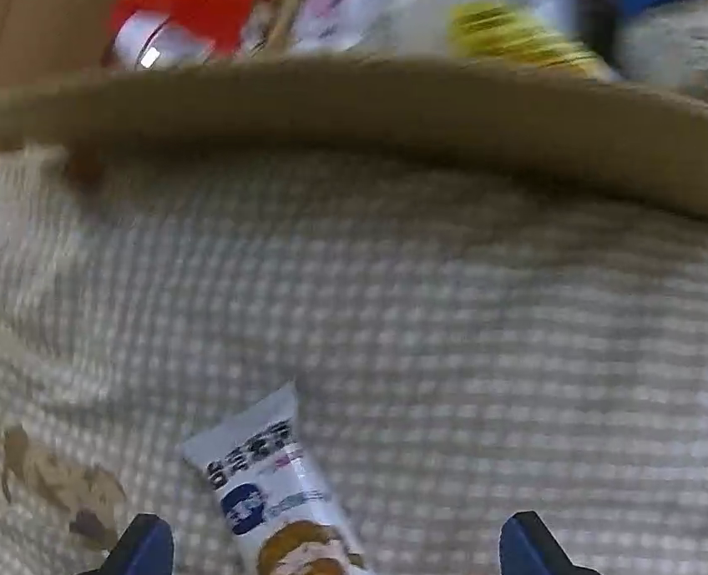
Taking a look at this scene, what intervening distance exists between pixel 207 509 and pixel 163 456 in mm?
25

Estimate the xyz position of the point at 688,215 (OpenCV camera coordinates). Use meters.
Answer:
(0.112, -0.029, 0.147)

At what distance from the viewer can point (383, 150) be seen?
16.8 cm

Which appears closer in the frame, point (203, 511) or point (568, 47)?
point (568, 47)

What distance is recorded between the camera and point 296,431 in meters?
0.150

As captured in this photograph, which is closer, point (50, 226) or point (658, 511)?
point (658, 511)

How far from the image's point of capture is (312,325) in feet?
0.523

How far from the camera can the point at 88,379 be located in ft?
0.584

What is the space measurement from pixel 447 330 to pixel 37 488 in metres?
0.170

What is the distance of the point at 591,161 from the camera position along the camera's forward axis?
128 millimetres

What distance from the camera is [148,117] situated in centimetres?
14.6

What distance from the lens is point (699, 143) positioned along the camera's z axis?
90 millimetres

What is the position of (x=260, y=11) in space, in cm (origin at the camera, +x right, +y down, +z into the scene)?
(-3.2, -10.1, 16.5)

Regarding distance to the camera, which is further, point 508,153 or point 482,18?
point 508,153

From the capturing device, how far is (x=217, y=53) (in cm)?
16.3

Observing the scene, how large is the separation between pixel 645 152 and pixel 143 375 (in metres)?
0.171

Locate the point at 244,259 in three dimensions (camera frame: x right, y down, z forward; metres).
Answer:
(-0.037, -0.010, 0.172)

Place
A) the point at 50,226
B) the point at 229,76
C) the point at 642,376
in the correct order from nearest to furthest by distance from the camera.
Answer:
the point at 229,76 → the point at 642,376 → the point at 50,226

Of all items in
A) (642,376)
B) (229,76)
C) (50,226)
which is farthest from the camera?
(50,226)

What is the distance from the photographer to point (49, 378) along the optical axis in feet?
0.599

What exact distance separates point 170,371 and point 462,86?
0.130 metres

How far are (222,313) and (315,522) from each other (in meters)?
0.075

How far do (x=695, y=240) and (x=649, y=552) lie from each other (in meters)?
0.100
